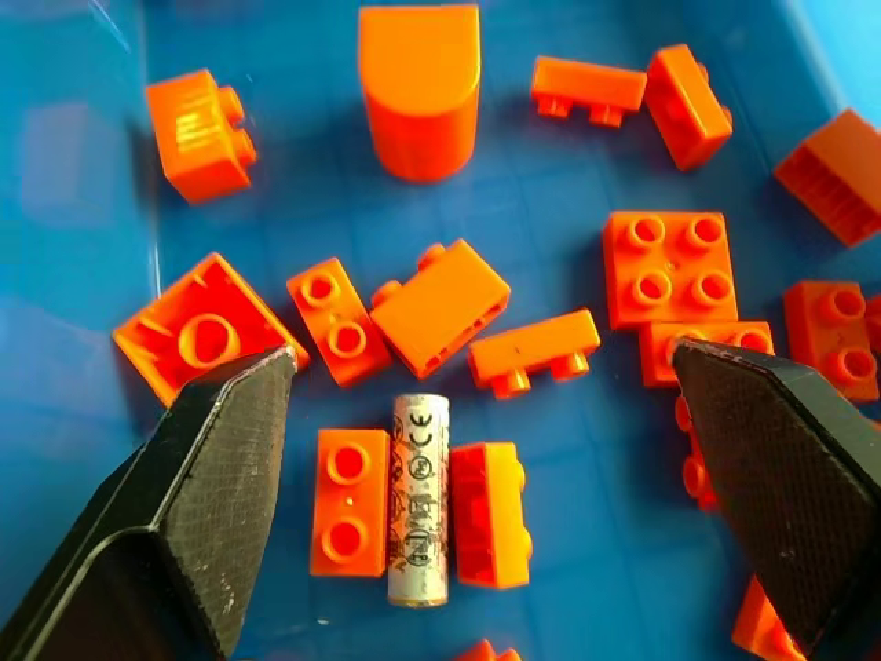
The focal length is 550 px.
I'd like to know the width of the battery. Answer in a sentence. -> The real-world width of the battery is close to 13 mm.
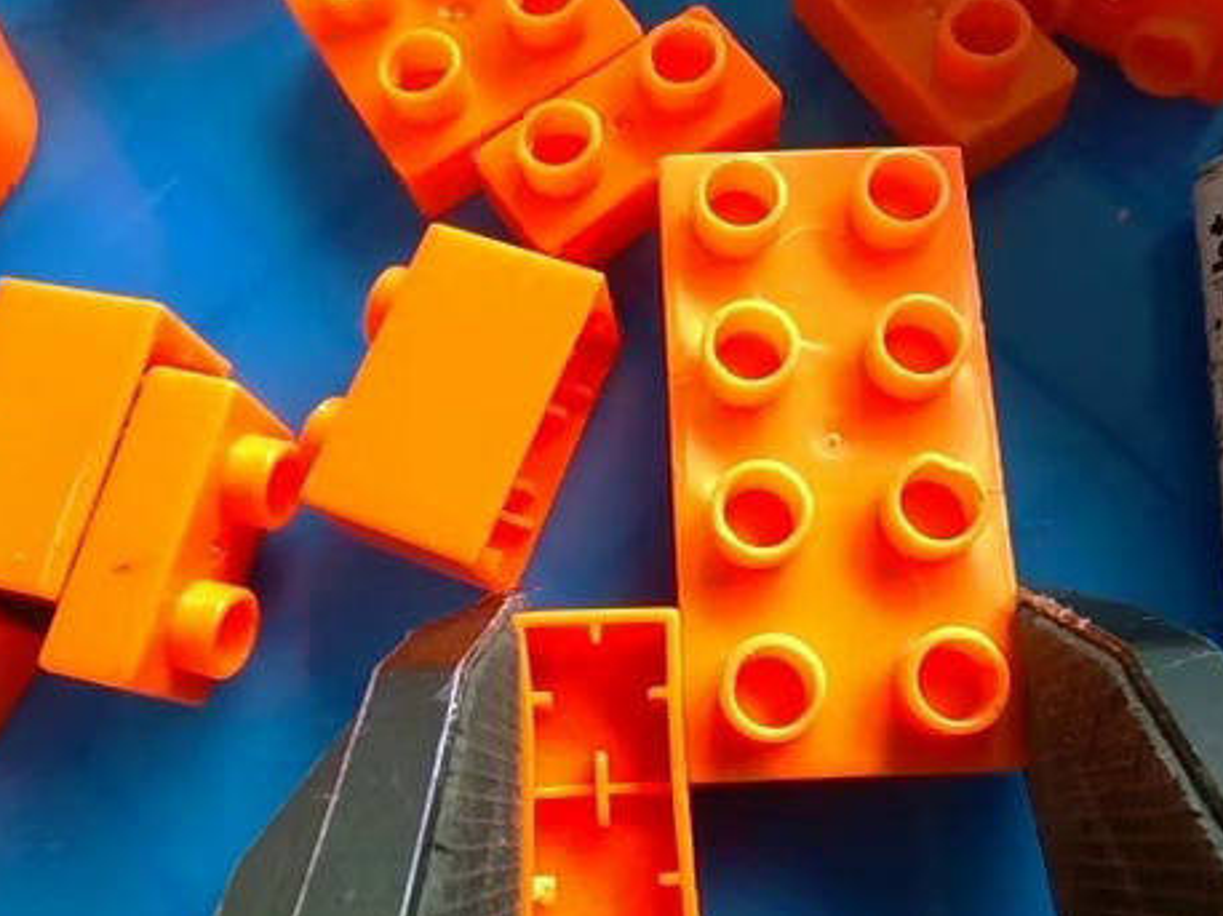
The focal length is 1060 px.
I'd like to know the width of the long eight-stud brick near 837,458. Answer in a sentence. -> The real-world width of the long eight-stud brick near 837,458 is close to 31 mm.
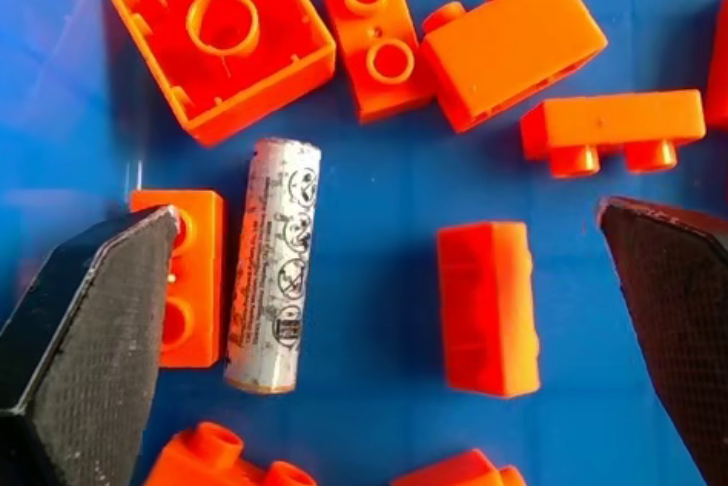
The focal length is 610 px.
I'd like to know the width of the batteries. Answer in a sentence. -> The real-world width of the batteries is close to 13 mm.
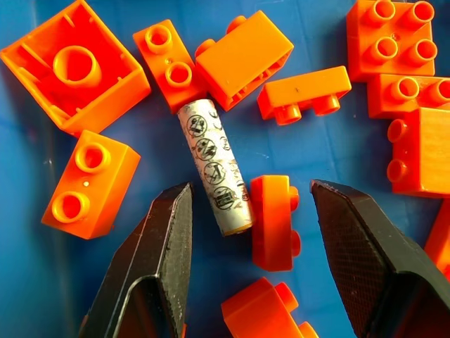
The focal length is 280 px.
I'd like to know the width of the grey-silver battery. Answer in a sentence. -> The real-world width of the grey-silver battery is close to 13 mm.
